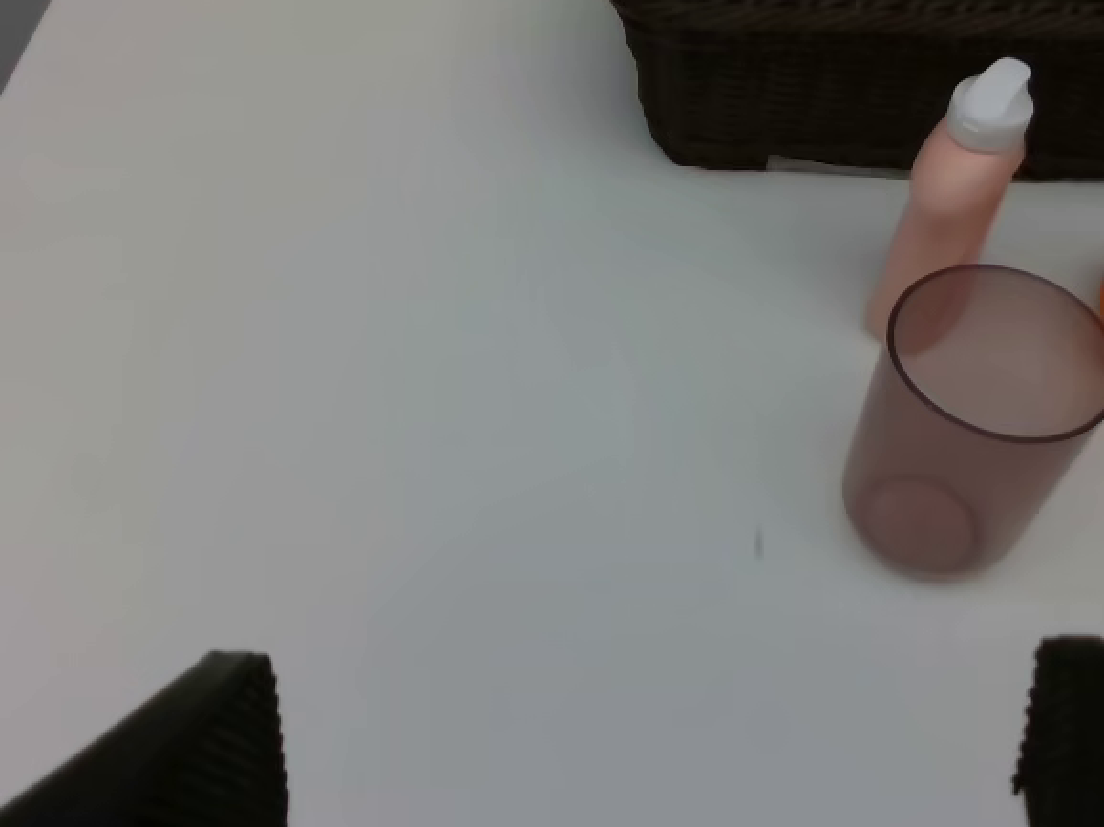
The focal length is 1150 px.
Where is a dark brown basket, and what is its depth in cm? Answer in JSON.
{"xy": [799, 46], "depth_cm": 45.6}
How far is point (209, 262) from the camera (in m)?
0.479
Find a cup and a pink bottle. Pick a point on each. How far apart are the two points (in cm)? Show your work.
Cup: at (996, 382), depth ≈ 37.9 cm
Pink bottle: at (965, 167), depth ≈ 40.3 cm
Gap across the image ≈ 7.5 cm
Depth gap = 40.3 − 37.9 = 2.4 cm
Distance = √(gap across the image² + depth gap²) = √(7.5² + 2.4²) = 7.9 cm
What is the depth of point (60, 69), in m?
0.540
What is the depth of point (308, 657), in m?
0.383
